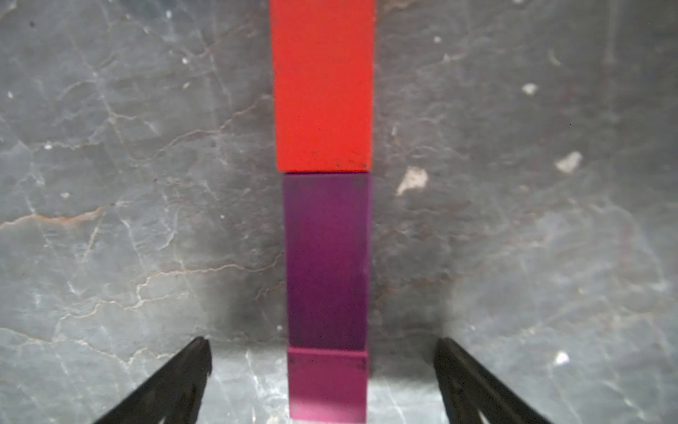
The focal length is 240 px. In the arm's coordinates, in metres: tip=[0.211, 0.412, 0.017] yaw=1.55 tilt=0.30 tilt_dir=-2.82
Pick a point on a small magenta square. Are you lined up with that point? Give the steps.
Small magenta square: at (327, 382)
Going straight down, the gripper lands at: (330, 348)
Offset right in the image ≈ 0.000 m
Offset up in the image ≈ -0.006 m
Image right, in the arm's axes = (cos(yaw), sin(yaw)) = (cos(1.55), sin(1.55)) = (0.021, 1.000)
Image up, in the arm's axes = (-sin(yaw), cos(yaw)) = (-1.000, 0.021)
Move = offset right * image right + offset up * image up = 0.000 * (0.021, 1.000) + (-0.006) * (-1.000, 0.021) = (0.006, 0.000) m
Goal = tip + move = (0.211, 0.412) + (0.006, 0.000) = (0.217, 0.412) m
Length of the move = sqrt(0.006^2 + 0.000^2) = 0.006 m
Lined up (within 0.02 m)? 0.006 < 0.02, so yes
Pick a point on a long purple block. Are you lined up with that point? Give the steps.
Long purple block: at (326, 260)
Going straight down, the gripper lands at: (330, 348)
Offset right in the image ≈ 0.000 m
Offset up in the image ≈ 0.038 m
Image right, in the arm's axes = (cos(yaw), sin(yaw)) = (cos(1.55), sin(1.55)) = (0.021, 1.000)
Image up, in the arm's axes = (-sin(yaw), cos(yaw)) = (-1.000, 0.021)
Move = offset right * image right + offset up * image up = 0.000 * (0.021, 1.000) + 0.038 * (-1.000, 0.021) = (-0.038, 0.001) m
Goal = tip + move = (0.211, 0.412) + (-0.038, 0.001) = (0.173, 0.413) m
Length of the move = sqrt((-0.038)^2 + 0.001^2) = 0.038 m
Lined up (within 0.02 m)? 0.038 >= 0.02, so no
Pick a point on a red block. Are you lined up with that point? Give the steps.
Red block: at (323, 84)
Going straight down, the gripper lands at: (330, 348)
Offset right in the image ≈ -0.001 m
Offset up in the image ≈ 0.088 m
Image right, in the arm's axes = (cos(yaw), sin(yaw)) = (cos(1.55), sin(1.55)) = (0.021, 1.000)
Image up, in the arm's axes = (-sin(yaw), cos(yaw)) = (-1.000, 0.021)
Move = offset right * image right + offset up * image up = -0.001 * (0.021, 1.000) + 0.088 * (-1.000, 0.021) = (-0.088, 0.001) m
Goal = tip + move = (0.211, 0.412) + (-0.088, 0.001) = (0.123, 0.413) m
Length of the move = sqrt((-0.088)^2 + 0.001^2) = 0.088 m
Lined up (within 0.02 m)? 0.088 >= 0.02, so no
